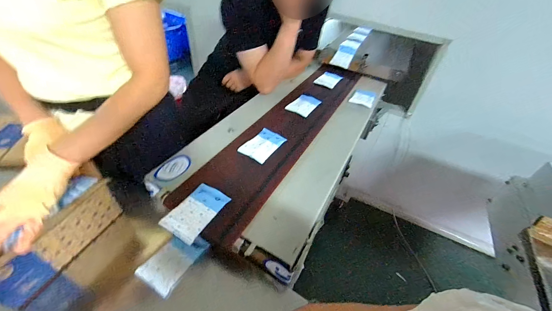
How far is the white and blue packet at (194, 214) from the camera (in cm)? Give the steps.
Edges: (215, 188), (173, 235)
Physical span ≈ 13.7 cm
Span in the image = sqrt((215 - 173)^2 + (235 - 188)^2) = 63 px
Focal length ≈ 240 px
Depth = focal length * physical span / span in the image = 240 * 13.7 / 63 = 52.2 cm
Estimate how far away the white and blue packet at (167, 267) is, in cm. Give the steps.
Edges: (201, 237), (154, 291)
Physical span ≈ 15.7 cm
Span in the image = sqrt((201 - 154)^2 + (291 - 237)^2) = 72 px
Depth = focal length * physical span / span in the image = 240 * 15.7 / 72 = 52.3 cm
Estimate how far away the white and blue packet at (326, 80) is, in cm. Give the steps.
Edges: (313, 82), (343, 78)
Physical span ≈ 13.2 cm
Span in the image = sqrt((343 - 313)^2 + (82 - 78)^2) = 30 px
Depth = focal length * physical span / span in the image = 240 * 13.2 / 30 = 105.6 cm
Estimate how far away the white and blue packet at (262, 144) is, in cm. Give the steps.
Edges: (237, 151), (286, 140)
Physical span ≈ 15.0 cm
Span in the image = sqrt((286 - 237)^2 + (151 - 140)^2) = 50 px
Depth = focal length * physical span / span in the image = 240 * 15.0 / 50 = 72.0 cm
